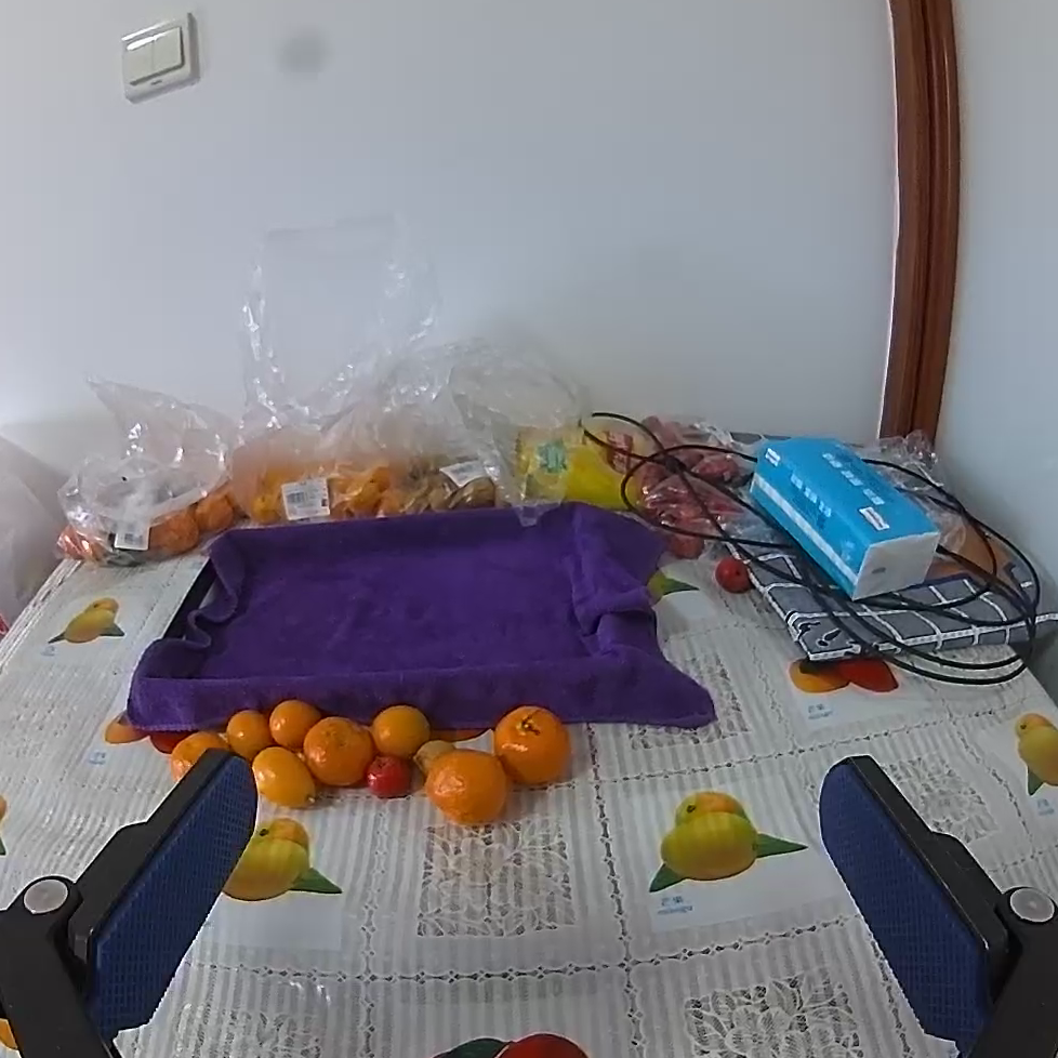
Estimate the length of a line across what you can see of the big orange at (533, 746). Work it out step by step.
Real size: about 4.5 cm
Edges: (510, 713), (557, 779)
Size in the image = sqrt((557 - 510)^2 + (779 - 713)^2) = 81 px
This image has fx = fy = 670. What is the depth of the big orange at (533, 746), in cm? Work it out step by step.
Distance from the camera = focal length * real size / size in the image = 670 * 4.5 / 81 = 37.2 cm
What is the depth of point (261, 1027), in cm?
23.5
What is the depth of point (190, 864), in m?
0.08
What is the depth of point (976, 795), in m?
0.31
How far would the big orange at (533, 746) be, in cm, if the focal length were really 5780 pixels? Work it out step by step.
Distance from the camera = focal length * real size / size in the image = 5780 * 4.5 / 81 = 321.1 cm
